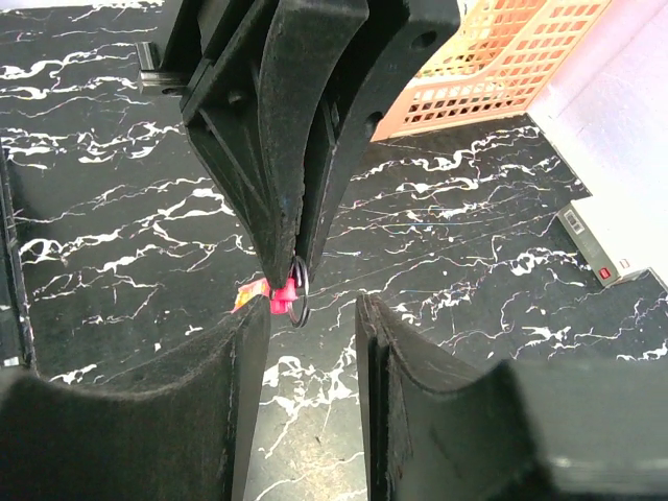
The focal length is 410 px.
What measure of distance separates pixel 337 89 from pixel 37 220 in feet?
1.361

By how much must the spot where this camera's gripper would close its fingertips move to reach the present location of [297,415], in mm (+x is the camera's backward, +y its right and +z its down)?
(-225, -26, 131)

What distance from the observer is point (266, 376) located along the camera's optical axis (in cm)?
38.6

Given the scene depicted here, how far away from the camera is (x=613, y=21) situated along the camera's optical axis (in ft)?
1.763

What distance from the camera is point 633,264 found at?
1.632 feet

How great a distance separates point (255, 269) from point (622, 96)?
539 mm

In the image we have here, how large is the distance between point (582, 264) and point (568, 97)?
0.268 metres

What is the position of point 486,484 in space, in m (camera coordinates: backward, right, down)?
(-0.043, 0.016, 0.024)

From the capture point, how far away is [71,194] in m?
0.432

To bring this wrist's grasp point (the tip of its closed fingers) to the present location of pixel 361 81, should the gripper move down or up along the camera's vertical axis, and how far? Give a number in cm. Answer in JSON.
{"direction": "up", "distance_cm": 6.7}

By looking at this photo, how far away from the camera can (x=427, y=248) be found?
19.26 inches

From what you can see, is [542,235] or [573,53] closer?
[542,235]

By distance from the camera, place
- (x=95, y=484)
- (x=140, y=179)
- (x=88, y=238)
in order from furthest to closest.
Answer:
(x=140, y=179), (x=88, y=238), (x=95, y=484)

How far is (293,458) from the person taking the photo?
0.357 m

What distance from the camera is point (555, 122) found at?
639 mm

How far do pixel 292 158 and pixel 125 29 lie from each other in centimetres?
58.1

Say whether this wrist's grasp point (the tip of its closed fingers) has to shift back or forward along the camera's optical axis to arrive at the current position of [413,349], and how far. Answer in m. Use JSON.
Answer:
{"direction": "back", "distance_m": 0.058}

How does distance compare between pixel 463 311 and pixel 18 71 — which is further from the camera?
pixel 18 71

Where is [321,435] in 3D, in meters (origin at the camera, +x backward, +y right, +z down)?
(-0.371, -0.012, 0.164)

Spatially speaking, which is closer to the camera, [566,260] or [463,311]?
[463,311]

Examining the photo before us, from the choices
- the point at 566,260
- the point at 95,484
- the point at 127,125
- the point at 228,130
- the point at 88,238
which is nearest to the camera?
the point at 95,484

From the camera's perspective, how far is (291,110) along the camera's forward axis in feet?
0.386

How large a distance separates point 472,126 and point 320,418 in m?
0.465

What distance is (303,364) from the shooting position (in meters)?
0.397

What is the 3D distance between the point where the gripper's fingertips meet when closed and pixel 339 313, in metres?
0.284

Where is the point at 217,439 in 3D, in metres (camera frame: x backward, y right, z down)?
(-0.074, -0.021, 0.034)

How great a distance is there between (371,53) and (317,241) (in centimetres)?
7.5
